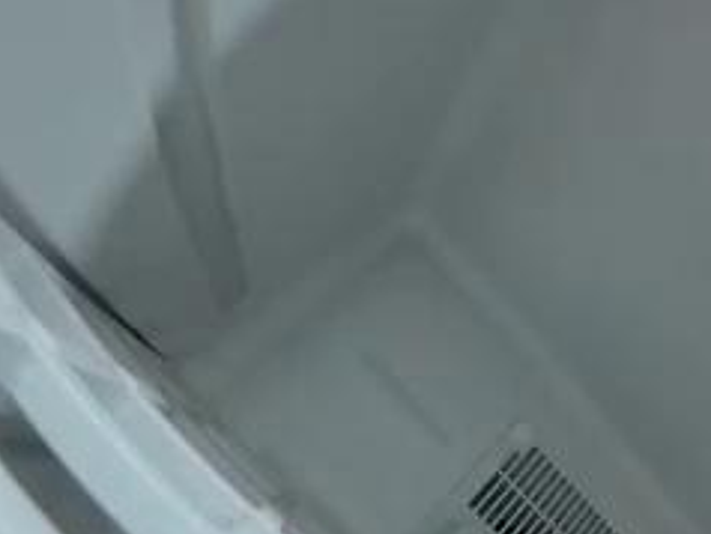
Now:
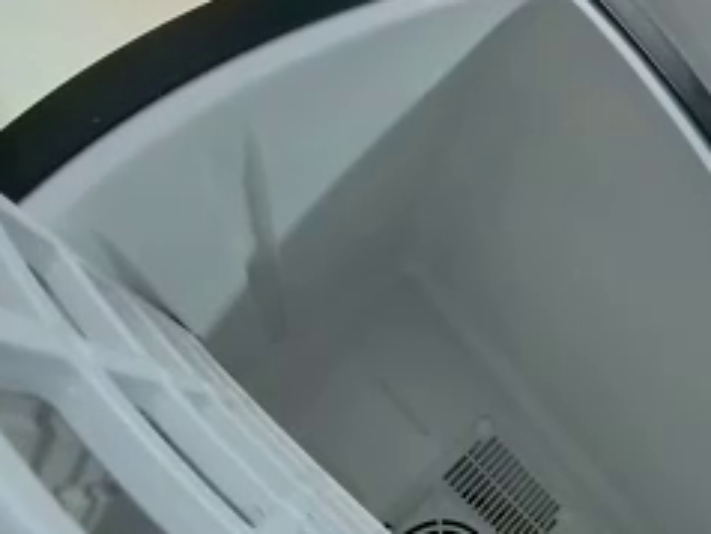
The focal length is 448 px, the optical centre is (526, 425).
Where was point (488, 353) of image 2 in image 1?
[525, 336]
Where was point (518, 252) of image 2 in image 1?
[600, 166]
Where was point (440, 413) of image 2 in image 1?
[464, 416]
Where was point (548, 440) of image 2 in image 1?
[601, 450]
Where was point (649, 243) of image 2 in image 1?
out of view
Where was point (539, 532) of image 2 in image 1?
out of view
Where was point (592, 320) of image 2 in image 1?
[709, 267]
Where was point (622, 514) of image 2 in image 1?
out of view
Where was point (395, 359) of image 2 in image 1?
[401, 343]
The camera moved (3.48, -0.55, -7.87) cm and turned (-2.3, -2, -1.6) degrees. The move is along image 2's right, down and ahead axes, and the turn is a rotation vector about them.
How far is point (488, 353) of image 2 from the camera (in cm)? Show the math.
In image 1: (525, 336)
Lens distortion: small
Corrected for the turn = (525, 336) rotated by (2.3, 2, 1.6) degrees = (543, 317)
Disparity in x = 543 - 488 = 55 px
Pixels from centre = 543 - 526 = 17 px
Depth = (focal length * move right - pixels from centre * move ahead) / disparity = (448 * 3.48 - 17 * (-7.87)) / 55 = (1559.04 - (-133.79)) / 55 = 1692.83 / 55 = 30.8 cm
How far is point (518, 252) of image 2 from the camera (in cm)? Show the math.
In image 1: (600, 166)
Lens distortion: too large to triangulate
Depth: about 20.7 cm
